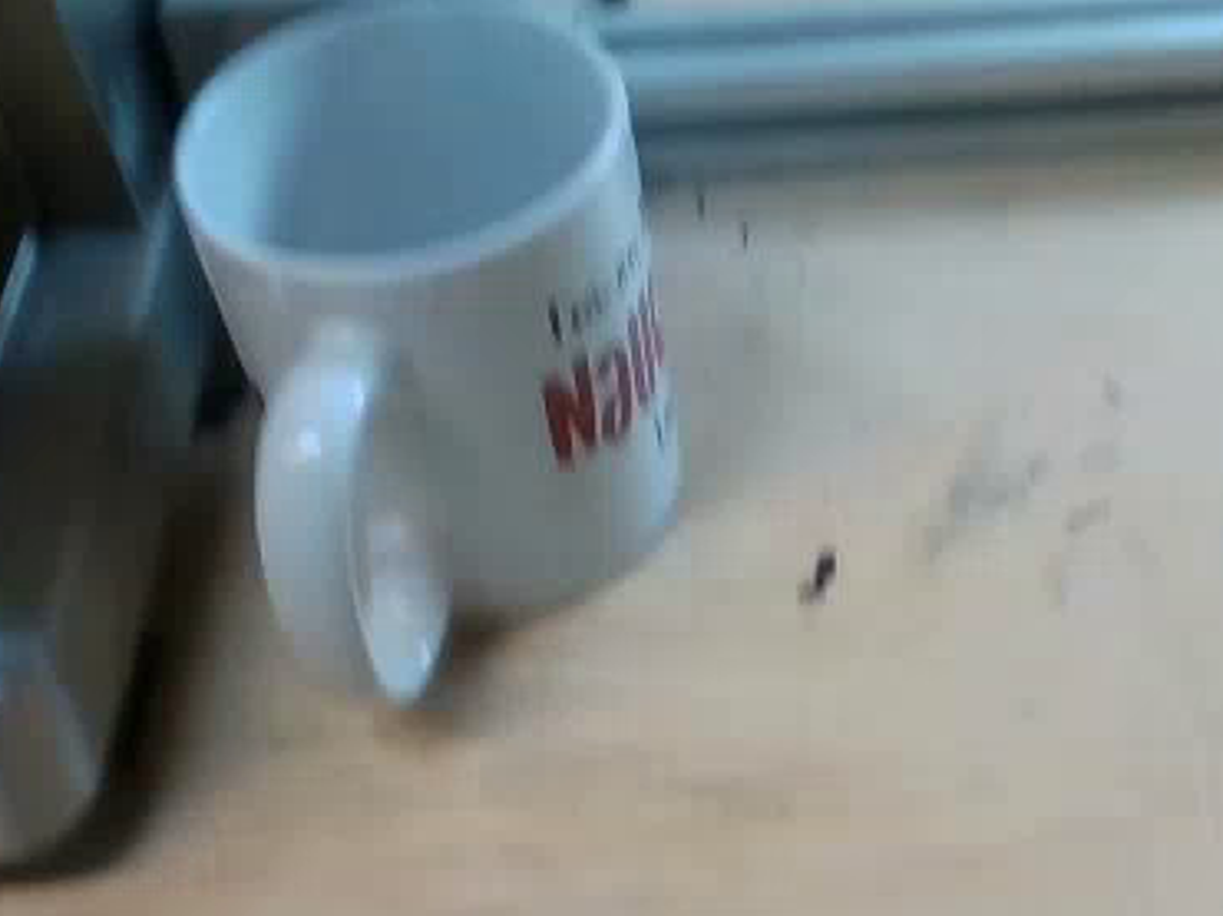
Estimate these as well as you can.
The mug near (461,322) has a width of 2.9 inches.
The longest side of the mug near (461,322) is approximately 4.6 inches.
